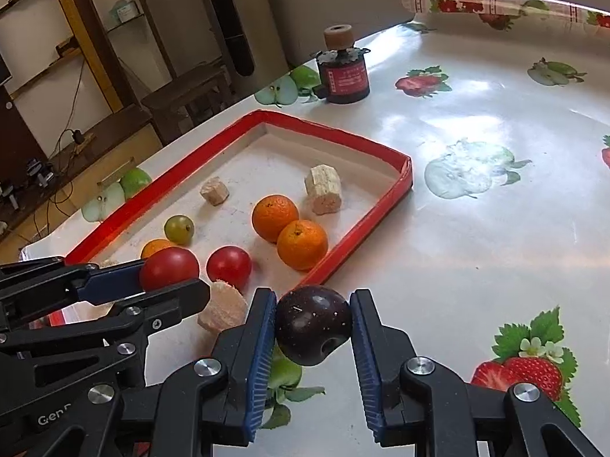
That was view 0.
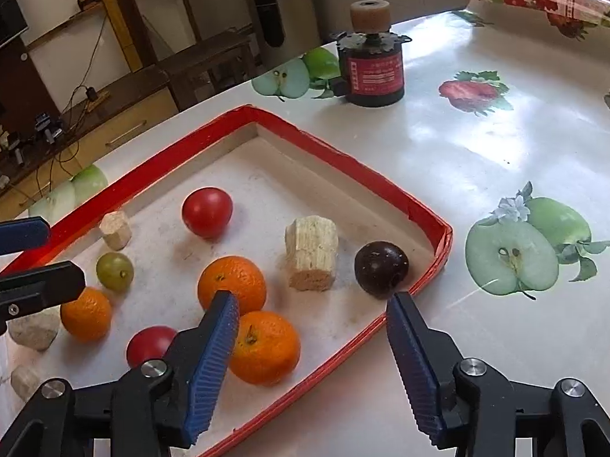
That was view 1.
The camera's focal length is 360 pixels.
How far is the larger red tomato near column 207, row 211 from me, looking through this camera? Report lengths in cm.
21.6
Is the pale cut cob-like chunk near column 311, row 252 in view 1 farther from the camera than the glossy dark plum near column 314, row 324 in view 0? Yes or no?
Yes
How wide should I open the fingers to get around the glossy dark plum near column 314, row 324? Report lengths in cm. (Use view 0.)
2.8
